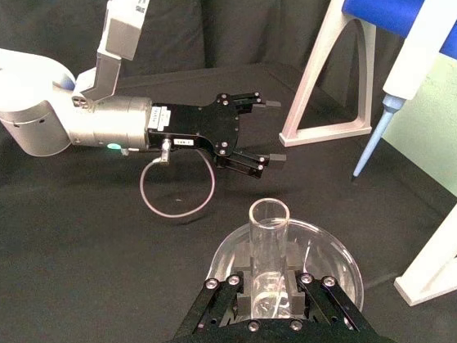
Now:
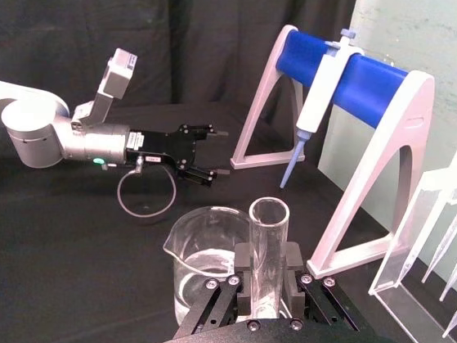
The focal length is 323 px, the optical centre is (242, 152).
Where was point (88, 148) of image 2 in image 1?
[99, 131]
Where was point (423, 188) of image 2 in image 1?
out of view
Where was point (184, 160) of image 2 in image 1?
[224, 143]
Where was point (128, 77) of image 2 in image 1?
[138, 26]
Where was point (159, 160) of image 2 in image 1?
[192, 142]
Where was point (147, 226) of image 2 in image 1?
[181, 225]
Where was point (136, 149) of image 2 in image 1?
[160, 129]
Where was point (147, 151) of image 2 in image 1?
[175, 131]
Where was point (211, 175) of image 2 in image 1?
[261, 162]
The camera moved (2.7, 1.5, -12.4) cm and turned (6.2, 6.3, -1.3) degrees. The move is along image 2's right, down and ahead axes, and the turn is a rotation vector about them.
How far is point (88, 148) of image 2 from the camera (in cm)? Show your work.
Match in image 1: (99, 131)
Lens distortion: small
Corrected for the turn = (99, 131) rotated by (-6.2, -6.3, 1.3) degrees = (55, 162)
Parallax in x = 55 - 88 = -33 px
Pixels from centre = 55 - 242 = -187 px
Depth = (focal length * move right - pixels from centre * move ahead) / parallax = (323 * 2.7 - (-187) * (-12.4)) / (-33) = (872.1 - 2318.8) / (-33) = -1446.7 / (-33) = 43.8 cm
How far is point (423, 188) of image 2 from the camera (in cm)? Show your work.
Match in image 1: out of view, so can't triangulate
Depth by eye ~ 33.0 cm
